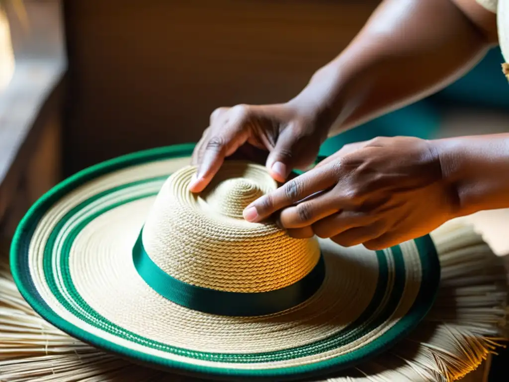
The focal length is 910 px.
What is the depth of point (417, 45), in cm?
95.3
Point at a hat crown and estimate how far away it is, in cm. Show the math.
Location: (223, 235)
Endpoints: (151, 209), (313, 267)
Span in the image = √((313 − 151)² + (267 − 209)²) = 172 px
Physical span ≈ 15.5 cm
Distance from the camera = focal length × physical span ÷ span in the image = 910 × 15.5 ÷ 172 = 82.0 cm
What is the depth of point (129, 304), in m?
0.820
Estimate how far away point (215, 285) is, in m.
0.810
